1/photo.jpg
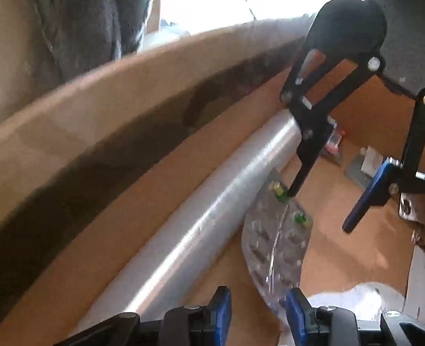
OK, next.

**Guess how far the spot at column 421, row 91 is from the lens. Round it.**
0.14 m

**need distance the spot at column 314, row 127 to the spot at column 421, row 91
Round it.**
0.08 m

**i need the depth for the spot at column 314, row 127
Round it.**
0.20 m

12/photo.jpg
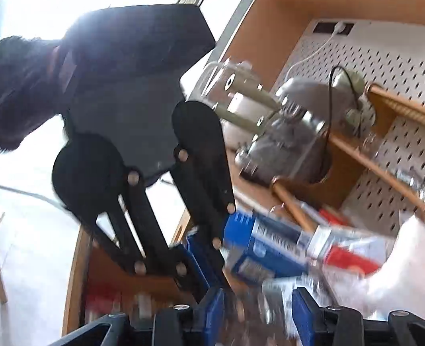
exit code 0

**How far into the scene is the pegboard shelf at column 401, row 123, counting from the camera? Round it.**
0.55 m

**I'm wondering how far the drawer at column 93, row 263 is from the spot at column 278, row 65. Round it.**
1.01 m

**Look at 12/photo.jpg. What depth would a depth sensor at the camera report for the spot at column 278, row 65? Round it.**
1.13 m

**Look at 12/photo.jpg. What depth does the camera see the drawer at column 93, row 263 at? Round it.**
0.44 m

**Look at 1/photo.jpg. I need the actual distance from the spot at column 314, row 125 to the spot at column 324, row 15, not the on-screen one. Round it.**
0.08 m

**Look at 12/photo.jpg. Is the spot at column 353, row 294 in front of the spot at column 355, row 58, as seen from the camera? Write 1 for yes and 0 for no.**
1

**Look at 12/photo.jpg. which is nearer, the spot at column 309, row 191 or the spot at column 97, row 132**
the spot at column 97, row 132

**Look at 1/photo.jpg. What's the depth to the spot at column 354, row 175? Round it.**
0.30 m

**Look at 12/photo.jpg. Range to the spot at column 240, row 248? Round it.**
0.29 m

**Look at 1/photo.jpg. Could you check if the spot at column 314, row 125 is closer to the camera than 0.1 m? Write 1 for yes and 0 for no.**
0

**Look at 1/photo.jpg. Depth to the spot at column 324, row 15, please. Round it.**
0.15 m

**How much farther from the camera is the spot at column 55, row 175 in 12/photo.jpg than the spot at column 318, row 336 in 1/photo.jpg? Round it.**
0.06 m

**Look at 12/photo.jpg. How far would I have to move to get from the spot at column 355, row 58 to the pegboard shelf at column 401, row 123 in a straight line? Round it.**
0.30 m

